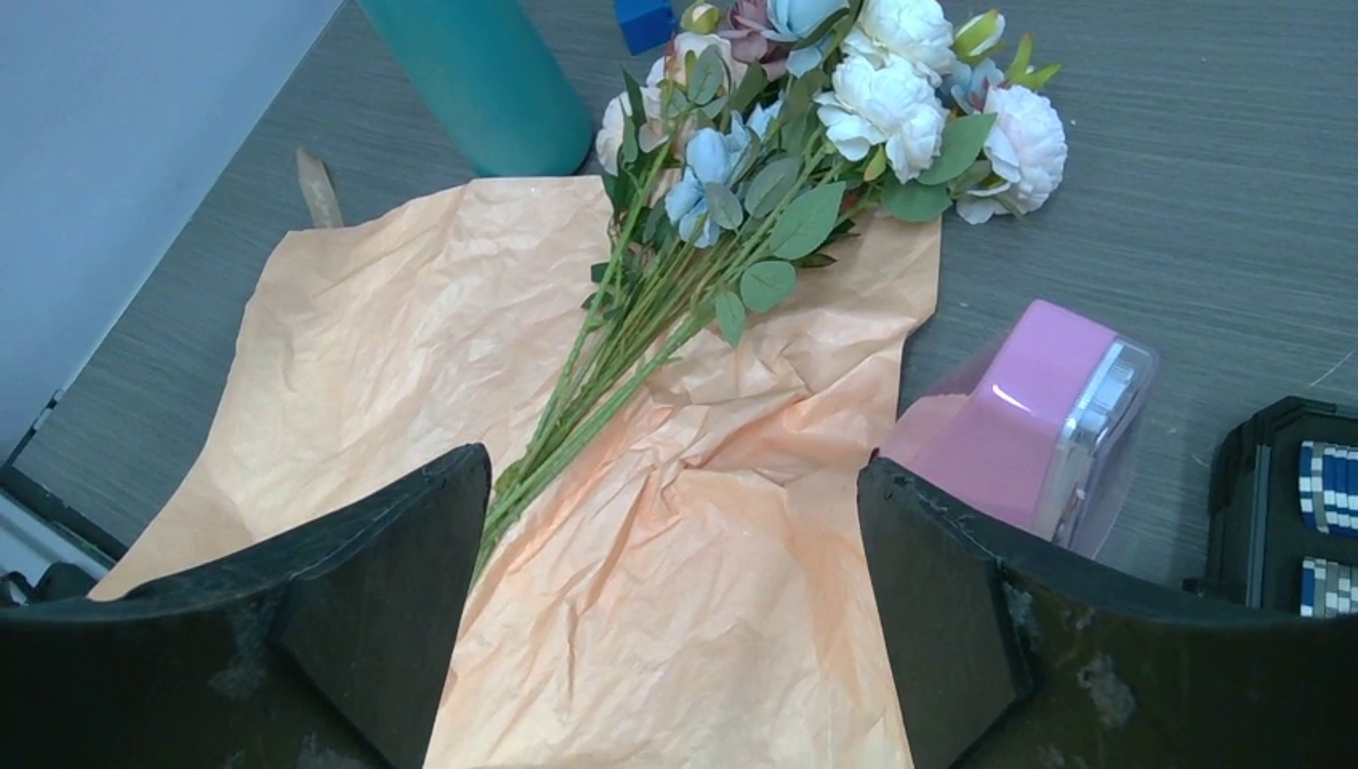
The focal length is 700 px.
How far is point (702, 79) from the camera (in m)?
0.47
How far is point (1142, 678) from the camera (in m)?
0.06
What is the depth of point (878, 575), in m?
0.13
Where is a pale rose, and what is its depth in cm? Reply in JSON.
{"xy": [1025, 143], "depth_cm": 38.2}
